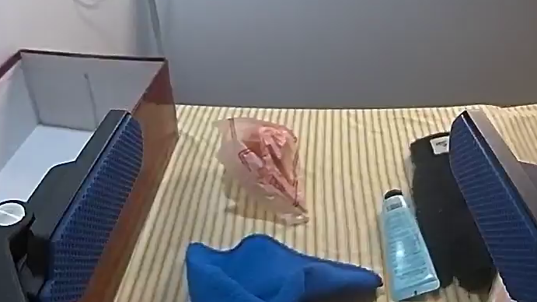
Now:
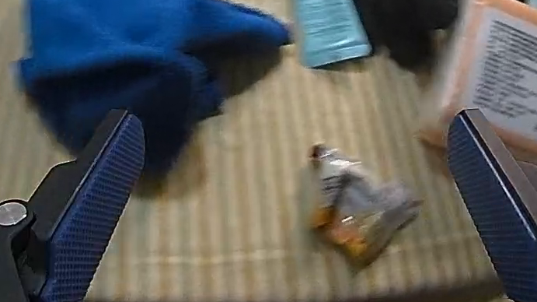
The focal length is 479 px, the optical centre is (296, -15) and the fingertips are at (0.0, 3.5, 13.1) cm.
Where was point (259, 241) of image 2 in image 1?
out of view
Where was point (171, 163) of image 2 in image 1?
out of view
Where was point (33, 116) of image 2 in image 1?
out of view
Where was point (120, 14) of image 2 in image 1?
[255, 280]
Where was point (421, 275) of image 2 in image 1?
out of view
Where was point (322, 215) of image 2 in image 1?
out of view
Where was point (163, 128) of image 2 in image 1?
out of view
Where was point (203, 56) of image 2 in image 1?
out of view
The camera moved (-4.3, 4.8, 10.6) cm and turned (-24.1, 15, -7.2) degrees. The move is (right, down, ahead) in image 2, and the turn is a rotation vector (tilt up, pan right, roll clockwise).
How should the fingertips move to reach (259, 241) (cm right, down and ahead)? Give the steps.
In image 1: out of view, so can't triangulate
Depth by eye ≈ 18.6 cm
Right of the camera ≈ -1.6 cm
Down from the camera ≈ 11.1 cm
Offset = (right, down, depth) − fingertips = (-1.6, 11.1, 18.6) − (0.0, 3.5, 13.1) = (-1.6, 7.6, 5.5) cm
Would closing now pinch that exact spot? no
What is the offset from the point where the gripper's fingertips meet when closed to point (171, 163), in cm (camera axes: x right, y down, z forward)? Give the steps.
In image 1: out of view, so can't triangulate
Depth by eye ≈ 19.0 cm
Right of the camera ≈ -5.4 cm
Down from the camera ≈ 7.6 cm
Offset = (right, down, depth) − fingertips = (-5.4, 7.6, 19.0) − (0.0, 3.5, 13.1) = (-5.4, 4.1, 5.9) cm
Would closing now pinch that exact spot? no
